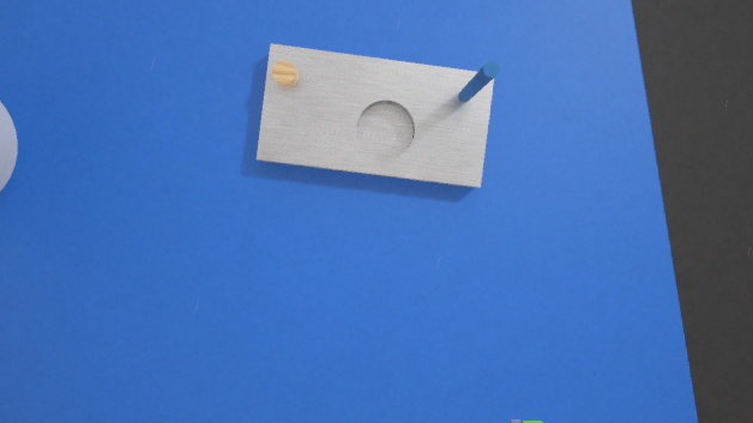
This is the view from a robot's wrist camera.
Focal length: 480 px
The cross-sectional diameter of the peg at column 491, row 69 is 0.008 meters.
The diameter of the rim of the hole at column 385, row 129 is 0.037 meters.
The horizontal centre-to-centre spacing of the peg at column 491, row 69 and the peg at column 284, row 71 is 0.114 meters.
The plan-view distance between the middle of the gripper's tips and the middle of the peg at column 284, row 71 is 0.132 meters.
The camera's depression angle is 87 deg.
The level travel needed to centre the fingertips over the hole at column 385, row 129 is 0.091 meters.
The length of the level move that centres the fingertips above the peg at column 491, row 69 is 0.129 meters.
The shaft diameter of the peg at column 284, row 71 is 0.014 meters.
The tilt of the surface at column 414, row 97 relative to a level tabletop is 0 deg.
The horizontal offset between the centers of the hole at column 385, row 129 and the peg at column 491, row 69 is 0.055 meters.
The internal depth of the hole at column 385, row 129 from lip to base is 0.014 meters.
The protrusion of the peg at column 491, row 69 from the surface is 0.070 meters.
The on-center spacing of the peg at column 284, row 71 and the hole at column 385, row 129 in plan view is 0.071 meters.
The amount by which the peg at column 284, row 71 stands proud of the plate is 0.011 meters.
